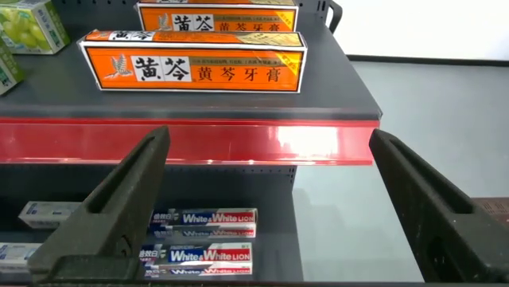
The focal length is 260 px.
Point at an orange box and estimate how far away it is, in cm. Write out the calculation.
Position in the image: (140, 60)
Edge pixels: (86, 60), (304, 62)
Size in the image = sqrt((304 - 86)^2 + (62 - 60)^2) = 218 px
Actual size: about 19.4 cm
Distance = focal length * actual size / size in the image = 260 * 19.4 / 218 = 23.1 cm
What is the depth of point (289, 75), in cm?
24.1
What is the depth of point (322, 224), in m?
1.196
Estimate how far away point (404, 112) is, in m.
1.887
